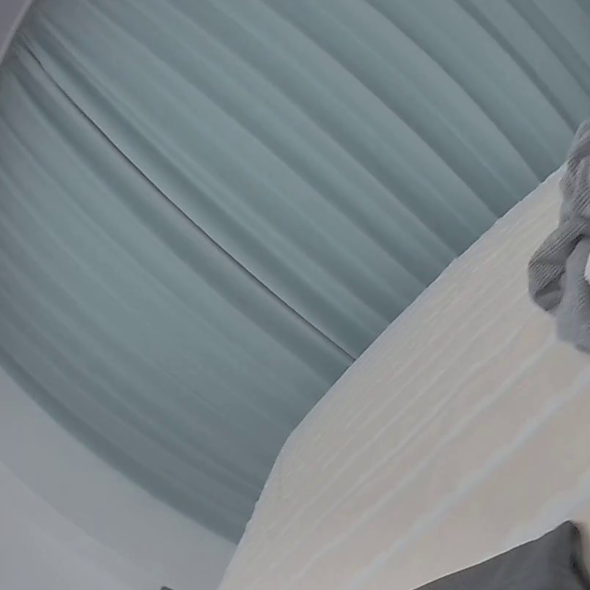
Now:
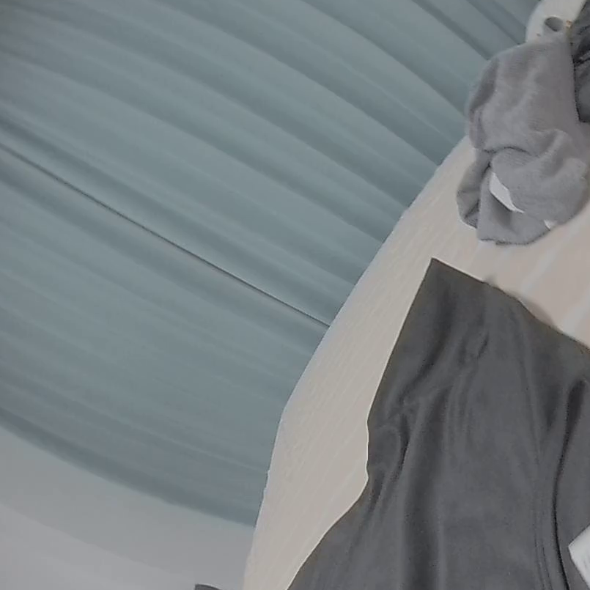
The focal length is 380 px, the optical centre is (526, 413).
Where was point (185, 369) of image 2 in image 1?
[198, 370]
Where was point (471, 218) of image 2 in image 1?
[545, 298]
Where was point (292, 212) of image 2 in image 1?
[338, 237]
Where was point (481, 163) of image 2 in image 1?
[570, 233]
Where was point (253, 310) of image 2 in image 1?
[279, 328]
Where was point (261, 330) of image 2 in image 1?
[283, 350]
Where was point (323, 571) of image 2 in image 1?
out of view
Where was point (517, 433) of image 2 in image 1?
out of view
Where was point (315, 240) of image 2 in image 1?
[357, 271]
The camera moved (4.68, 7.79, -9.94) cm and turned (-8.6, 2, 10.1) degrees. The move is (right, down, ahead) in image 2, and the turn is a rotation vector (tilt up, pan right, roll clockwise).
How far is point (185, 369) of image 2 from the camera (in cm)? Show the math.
Match in image 1: (198, 370)
Lens distortion: too large to triangulate
Depth by eye ≈ 136.9 cm
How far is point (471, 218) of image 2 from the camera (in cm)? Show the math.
Match in image 1: (545, 298)
Lens distortion: too large to triangulate
Depth by eye ≈ 42.1 cm
